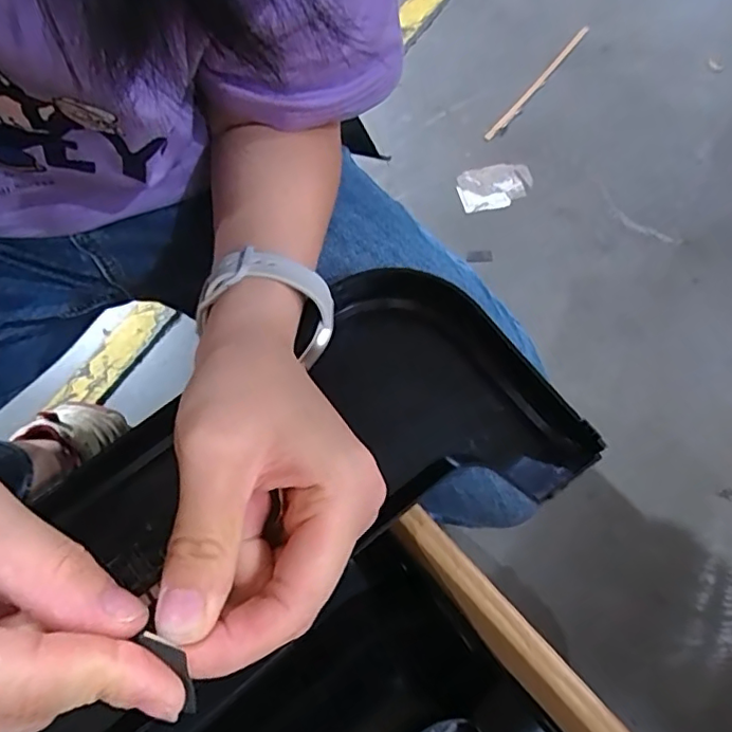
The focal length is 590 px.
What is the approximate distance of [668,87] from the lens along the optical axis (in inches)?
34.53

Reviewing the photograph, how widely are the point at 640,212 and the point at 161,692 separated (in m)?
0.805

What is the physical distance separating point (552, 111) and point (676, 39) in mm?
272

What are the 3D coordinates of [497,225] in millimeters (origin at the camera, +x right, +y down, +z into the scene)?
(175, -186, 787)

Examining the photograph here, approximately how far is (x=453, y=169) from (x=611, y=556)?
1.728 ft

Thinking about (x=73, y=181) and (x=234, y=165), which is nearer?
(x=73, y=181)

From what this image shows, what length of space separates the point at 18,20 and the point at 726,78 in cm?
96.9

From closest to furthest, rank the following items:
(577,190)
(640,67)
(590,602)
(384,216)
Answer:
(384,216), (590,602), (577,190), (640,67)

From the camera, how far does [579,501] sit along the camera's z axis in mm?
673

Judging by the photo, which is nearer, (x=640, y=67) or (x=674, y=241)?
(x=674, y=241)

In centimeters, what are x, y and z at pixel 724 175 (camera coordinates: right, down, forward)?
(48.9, -26.1, 81.1)

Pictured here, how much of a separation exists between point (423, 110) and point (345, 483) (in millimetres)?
789

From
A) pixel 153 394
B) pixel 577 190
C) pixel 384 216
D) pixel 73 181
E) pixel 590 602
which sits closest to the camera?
pixel 73 181

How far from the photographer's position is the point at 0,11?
0.178m

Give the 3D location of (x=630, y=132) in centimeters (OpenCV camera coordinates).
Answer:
(37.8, -33.3, 84.8)

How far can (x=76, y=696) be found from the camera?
14.4 centimetres

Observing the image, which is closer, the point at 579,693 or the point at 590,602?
the point at 579,693

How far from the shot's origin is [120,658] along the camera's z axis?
15.0 centimetres

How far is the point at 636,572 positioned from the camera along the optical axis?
2.066ft

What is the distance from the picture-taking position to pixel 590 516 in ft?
2.177

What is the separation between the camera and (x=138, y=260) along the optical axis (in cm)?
39.7

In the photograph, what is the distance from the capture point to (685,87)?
86.8 centimetres

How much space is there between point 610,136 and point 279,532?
2.754ft
